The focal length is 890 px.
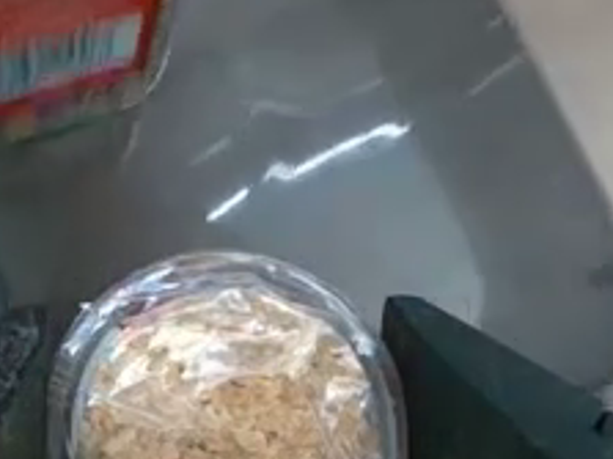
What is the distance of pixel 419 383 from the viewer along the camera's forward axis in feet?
0.31

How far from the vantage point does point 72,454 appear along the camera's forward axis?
0.09 m

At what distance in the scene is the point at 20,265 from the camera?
16.1cm

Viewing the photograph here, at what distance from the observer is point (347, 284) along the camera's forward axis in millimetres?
178

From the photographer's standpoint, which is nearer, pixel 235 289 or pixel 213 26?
pixel 235 289

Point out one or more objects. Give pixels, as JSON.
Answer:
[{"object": "clear grey bin", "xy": [394, 204]}]

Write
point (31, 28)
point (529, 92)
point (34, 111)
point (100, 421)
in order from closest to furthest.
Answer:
point (100, 421), point (31, 28), point (34, 111), point (529, 92)

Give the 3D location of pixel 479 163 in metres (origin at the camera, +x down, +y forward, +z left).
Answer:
(-0.014, 0.190, -0.034)

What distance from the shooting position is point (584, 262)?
19.2 cm

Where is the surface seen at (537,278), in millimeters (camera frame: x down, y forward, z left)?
(9, 189, -44)

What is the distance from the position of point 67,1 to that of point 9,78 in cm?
2.4

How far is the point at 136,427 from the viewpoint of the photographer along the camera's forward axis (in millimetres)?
84

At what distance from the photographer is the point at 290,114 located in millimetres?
181

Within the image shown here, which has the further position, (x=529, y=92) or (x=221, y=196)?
(x=529, y=92)

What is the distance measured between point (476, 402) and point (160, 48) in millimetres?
89

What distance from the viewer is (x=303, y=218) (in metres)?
0.18

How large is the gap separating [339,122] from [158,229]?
0.04 meters

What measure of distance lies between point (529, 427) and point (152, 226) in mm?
104
